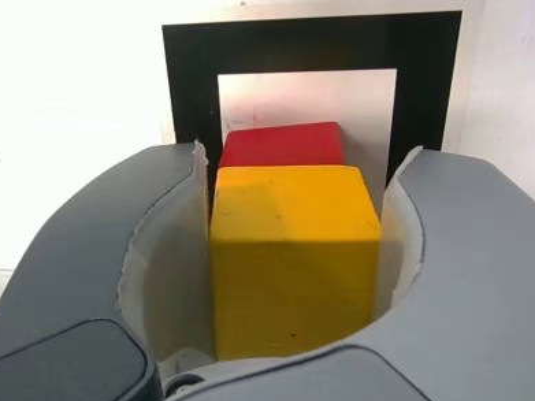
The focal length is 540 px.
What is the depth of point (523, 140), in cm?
18.6
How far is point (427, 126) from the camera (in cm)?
18.9
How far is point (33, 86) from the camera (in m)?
0.203
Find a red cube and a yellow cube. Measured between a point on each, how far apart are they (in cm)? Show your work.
Red cube: at (281, 147), depth ≈ 18.0 cm
Yellow cube: at (294, 259), depth ≈ 12.1 cm
Offset in the image plane ≈ 3.1 cm
Depth offset = 18.0 − 12.1 = 5.9 cm
Total distance = √(offset in the image plane² + depth offset²) = √(3.1² + 5.9²) = 6.7 cm
